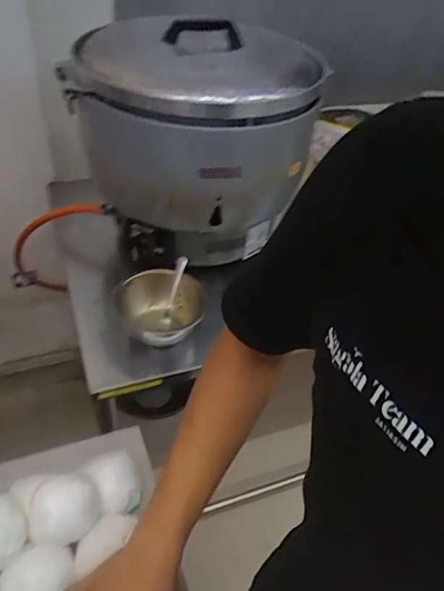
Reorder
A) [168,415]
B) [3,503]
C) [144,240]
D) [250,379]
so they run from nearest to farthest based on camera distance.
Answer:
[250,379]
[3,503]
[144,240]
[168,415]

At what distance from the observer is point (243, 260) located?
1035mm

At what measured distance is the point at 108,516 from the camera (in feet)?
2.020

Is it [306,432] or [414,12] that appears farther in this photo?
[306,432]

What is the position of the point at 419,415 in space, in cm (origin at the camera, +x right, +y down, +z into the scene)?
(20.6, 12.5, 49.6)

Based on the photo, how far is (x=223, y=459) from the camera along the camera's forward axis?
497mm

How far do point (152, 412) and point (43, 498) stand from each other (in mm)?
841

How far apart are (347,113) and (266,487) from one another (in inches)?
44.58

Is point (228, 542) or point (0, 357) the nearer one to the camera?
point (228, 542)

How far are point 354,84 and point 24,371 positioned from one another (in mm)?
1414

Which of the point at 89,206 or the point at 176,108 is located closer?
the point at 176,108

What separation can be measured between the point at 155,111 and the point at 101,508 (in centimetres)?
56.3

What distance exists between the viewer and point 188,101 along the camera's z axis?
2.394 ft

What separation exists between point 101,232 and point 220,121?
55.2cm

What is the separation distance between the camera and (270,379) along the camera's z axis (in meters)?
0.521

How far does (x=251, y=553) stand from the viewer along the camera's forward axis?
56.07 inches

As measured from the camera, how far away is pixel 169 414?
1.402 metres

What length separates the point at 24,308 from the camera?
1548mm

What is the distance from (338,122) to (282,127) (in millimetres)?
501

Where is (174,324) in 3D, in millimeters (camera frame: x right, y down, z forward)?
(-91, 56, 916)

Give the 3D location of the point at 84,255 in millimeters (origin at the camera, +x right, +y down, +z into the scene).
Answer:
(-353, -103, 1223)

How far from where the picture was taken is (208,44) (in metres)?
0.795

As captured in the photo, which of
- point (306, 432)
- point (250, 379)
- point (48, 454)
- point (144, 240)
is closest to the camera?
point (250, 379)
